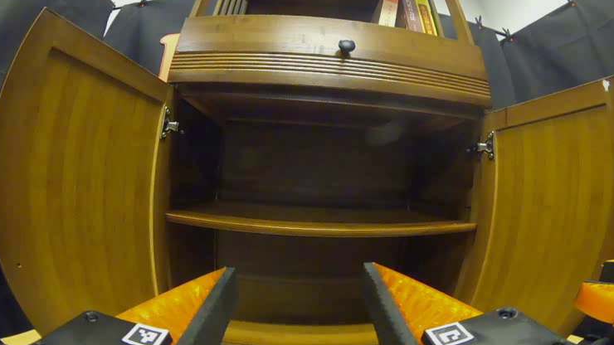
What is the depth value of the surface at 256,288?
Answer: 29.3 inches
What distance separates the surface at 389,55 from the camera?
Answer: 15.5 inches
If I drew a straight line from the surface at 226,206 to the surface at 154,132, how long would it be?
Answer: 10.4 inches
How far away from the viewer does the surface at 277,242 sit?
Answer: 29.4 inches
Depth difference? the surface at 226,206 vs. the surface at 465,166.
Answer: 3.2 inches
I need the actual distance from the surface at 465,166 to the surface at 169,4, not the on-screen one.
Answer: 56.5 inches
